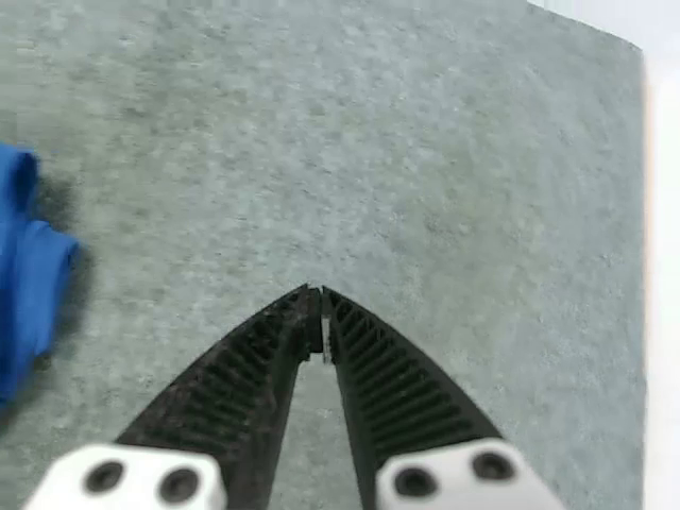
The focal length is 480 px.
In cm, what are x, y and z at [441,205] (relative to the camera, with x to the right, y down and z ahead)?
(7.6, -3.0, 34.3)

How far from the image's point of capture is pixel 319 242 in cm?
30.6

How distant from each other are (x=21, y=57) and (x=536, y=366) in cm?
38.0

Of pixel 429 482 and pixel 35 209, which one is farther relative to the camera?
pixel 35 209

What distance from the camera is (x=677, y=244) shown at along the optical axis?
39.9cm

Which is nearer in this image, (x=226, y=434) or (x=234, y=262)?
(x=226, y=434)

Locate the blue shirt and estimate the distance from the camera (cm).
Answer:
[27, 267], 22.8 cm

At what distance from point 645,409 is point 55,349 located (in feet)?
1.403

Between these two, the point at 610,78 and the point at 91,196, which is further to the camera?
the point at 610,78

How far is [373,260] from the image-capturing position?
319 mm

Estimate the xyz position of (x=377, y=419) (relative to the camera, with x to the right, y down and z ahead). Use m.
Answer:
(0.008, 0.032, 0.091)

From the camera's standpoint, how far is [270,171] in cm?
29.9

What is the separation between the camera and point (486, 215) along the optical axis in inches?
14.01

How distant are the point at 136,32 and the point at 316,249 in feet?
0.533

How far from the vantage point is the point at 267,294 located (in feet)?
0.951

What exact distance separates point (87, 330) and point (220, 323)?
0.068m

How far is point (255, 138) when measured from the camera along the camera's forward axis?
297 millimetres

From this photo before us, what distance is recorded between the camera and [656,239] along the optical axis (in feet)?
1.339
